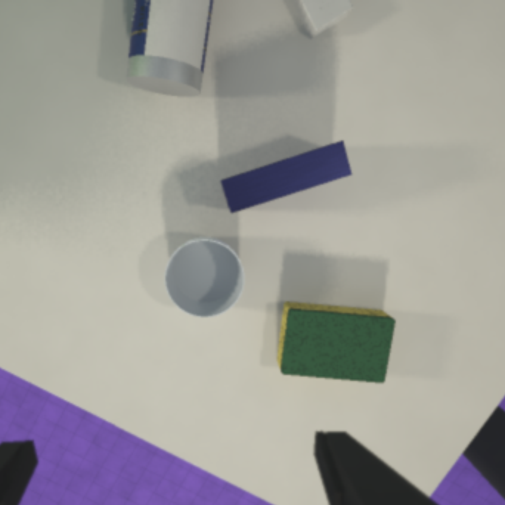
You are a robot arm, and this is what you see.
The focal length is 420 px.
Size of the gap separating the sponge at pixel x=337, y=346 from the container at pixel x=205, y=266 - 4.8 cm
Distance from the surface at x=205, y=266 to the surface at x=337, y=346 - 14.3 cm
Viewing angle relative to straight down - 10°
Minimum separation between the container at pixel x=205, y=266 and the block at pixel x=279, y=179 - 2.7 cm
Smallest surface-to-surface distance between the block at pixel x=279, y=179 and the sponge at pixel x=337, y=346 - 10.1 cm
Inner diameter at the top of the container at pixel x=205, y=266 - 6.8 cm
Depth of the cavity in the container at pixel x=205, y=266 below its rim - 3.8 cm
